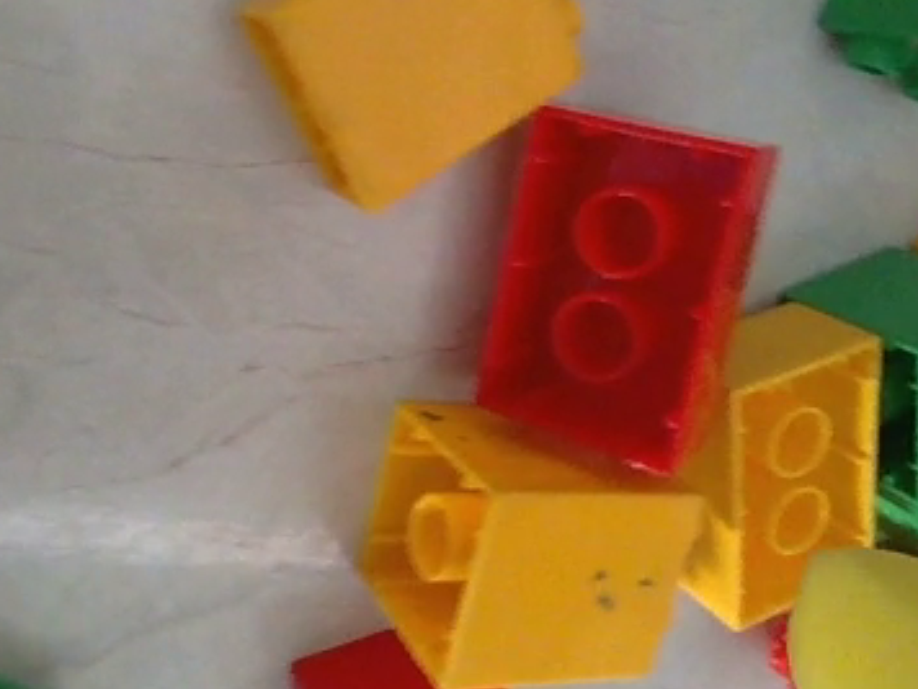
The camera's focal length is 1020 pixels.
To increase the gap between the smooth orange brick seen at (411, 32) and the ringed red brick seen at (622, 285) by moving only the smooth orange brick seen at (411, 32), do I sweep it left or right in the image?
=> Left.
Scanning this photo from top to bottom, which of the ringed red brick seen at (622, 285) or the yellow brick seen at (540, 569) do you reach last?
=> The yellow brick.
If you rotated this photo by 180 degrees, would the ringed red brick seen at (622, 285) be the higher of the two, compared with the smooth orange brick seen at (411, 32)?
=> Yes.
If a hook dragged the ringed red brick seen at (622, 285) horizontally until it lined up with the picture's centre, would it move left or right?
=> Left.
